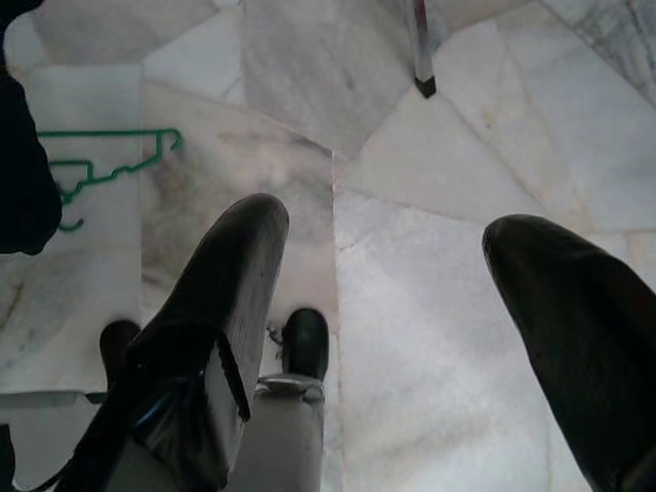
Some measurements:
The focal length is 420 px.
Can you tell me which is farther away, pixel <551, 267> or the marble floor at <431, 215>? the marble floor at <431, 215>
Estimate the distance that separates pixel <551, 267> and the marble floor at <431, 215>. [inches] approximately 23.3 inches
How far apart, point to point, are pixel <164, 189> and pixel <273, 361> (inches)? approximately 12.5 inches
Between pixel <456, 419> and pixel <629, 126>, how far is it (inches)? approximately 21.5 inches
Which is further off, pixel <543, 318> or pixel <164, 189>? pixel <164, 189>
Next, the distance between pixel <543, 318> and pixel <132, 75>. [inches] approximately 29.4 inches
